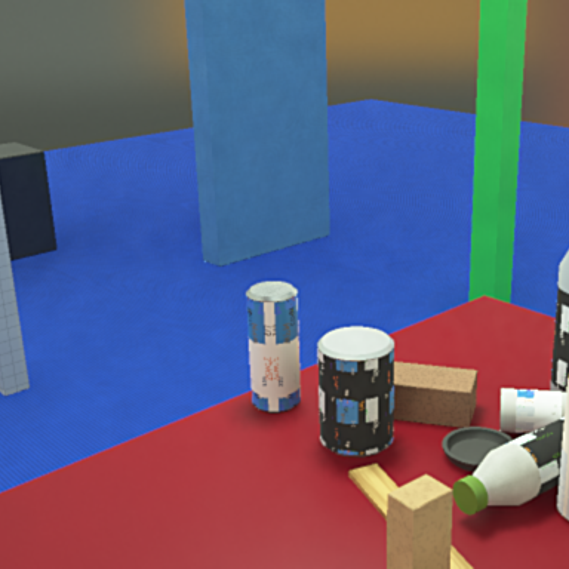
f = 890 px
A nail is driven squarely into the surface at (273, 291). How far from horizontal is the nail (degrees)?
88°

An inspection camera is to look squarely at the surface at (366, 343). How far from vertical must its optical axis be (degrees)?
0°

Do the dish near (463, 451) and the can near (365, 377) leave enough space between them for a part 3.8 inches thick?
no

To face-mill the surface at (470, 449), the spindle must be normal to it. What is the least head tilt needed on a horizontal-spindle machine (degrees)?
90°

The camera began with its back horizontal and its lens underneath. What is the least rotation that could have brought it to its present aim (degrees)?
70°

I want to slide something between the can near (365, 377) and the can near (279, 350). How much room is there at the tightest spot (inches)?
2.2 inches

